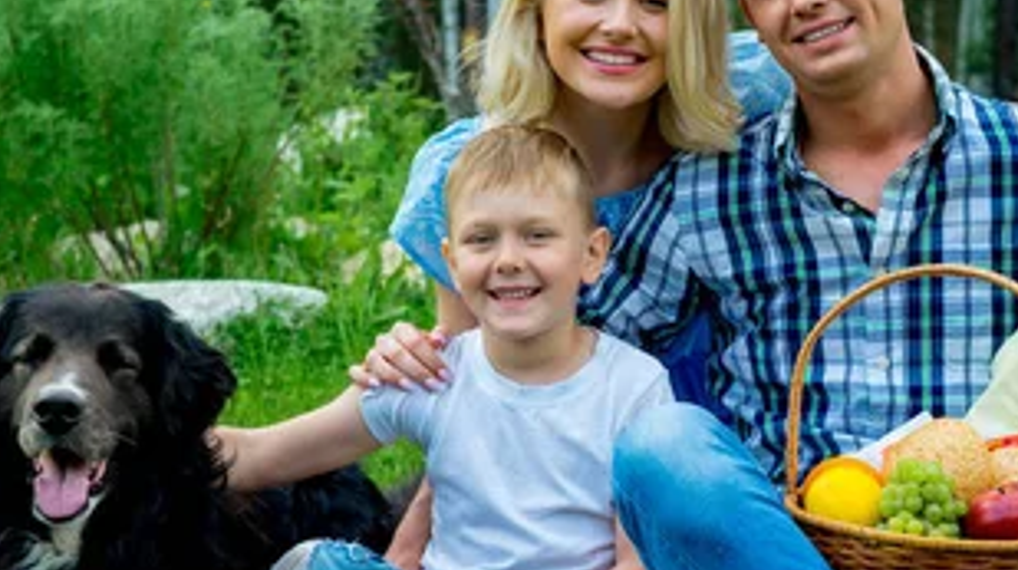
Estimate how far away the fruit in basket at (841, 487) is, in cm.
280.3
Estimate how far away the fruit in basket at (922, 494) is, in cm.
263.5
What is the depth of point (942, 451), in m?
2.75
